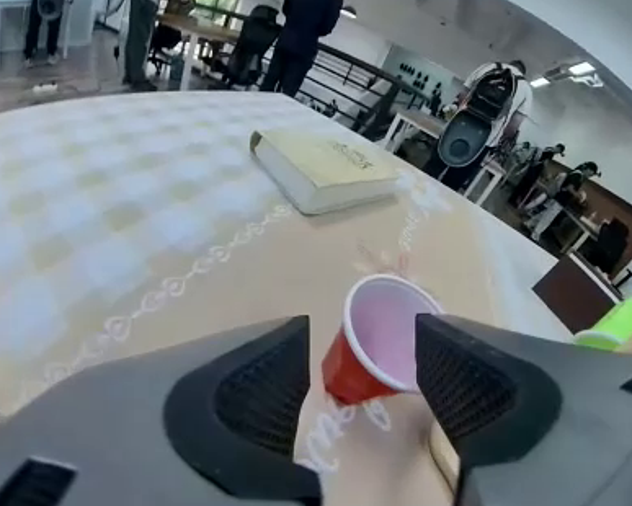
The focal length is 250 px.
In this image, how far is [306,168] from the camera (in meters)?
0.298

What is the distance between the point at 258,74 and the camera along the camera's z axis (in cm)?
220.0

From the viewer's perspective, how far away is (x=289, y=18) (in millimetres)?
1426

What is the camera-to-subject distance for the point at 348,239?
310 mm

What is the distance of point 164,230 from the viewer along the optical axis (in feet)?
0.734

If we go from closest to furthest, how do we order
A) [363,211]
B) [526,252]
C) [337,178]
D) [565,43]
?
[337,178] < [363,211] < [526,252] < [565,43]

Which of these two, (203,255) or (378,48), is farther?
(378,48)

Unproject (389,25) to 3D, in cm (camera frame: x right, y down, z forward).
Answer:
(118.7, -408.6, 313.5)

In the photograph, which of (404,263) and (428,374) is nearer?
(428,374)

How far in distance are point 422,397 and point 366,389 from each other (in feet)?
0.284

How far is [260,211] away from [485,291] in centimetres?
34.0

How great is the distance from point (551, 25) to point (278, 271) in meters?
2.986

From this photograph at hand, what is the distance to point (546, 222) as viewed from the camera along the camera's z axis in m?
2.754

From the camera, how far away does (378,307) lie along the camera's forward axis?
16.2 cm

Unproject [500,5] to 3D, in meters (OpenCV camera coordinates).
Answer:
(1.693, -2.308, 1.176)

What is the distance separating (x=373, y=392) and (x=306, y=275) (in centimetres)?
13.1

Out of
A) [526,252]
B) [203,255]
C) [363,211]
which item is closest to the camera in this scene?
[203,255]

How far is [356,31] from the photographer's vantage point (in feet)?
11.281

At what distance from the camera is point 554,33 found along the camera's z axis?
1.028 meters

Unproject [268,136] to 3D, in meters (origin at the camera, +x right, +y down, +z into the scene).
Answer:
(-0.073, -0.165, 0.334)

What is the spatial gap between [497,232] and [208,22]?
11.023 feet

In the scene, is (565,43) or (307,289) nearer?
(307,289)

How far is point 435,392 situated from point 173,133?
0.434 meters
